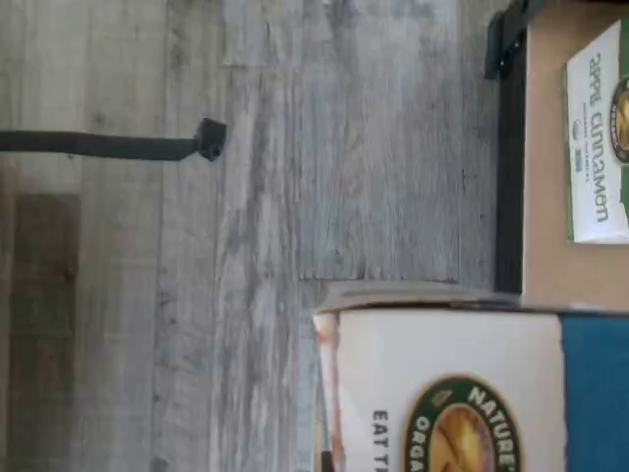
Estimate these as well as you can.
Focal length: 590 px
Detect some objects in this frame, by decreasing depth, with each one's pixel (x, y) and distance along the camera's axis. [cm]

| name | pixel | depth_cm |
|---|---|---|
| brown shelf | [554, 269] | 41.2 |
| white and green box | [597, 80] | 36.4 |

